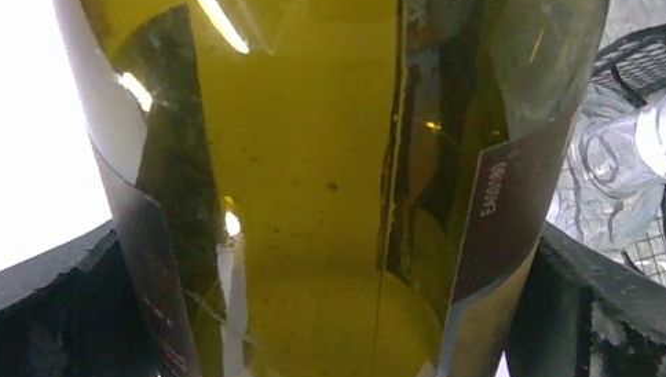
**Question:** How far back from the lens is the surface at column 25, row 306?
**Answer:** 8.2 centimeters

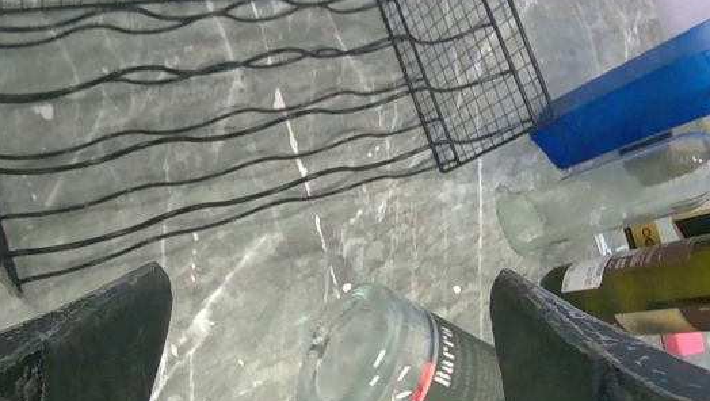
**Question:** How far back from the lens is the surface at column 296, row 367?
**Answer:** 44.5 centimeters

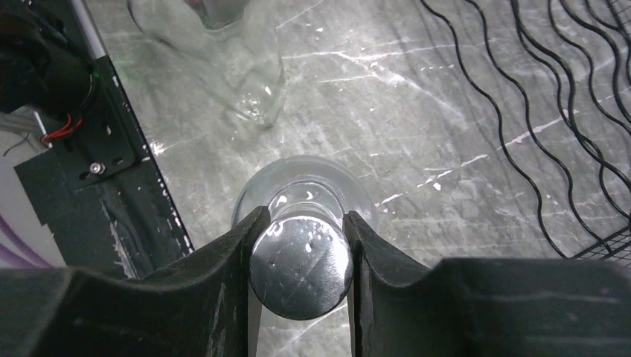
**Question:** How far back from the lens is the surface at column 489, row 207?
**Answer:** 34.0 centimeters

